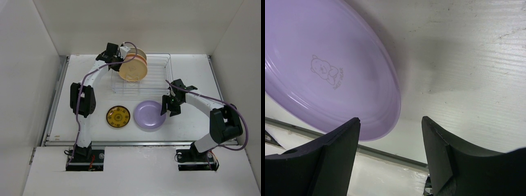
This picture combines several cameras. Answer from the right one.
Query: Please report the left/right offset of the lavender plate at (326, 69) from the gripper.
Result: Left 75 mm.
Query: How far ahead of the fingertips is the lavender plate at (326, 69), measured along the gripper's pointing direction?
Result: 64 mm.
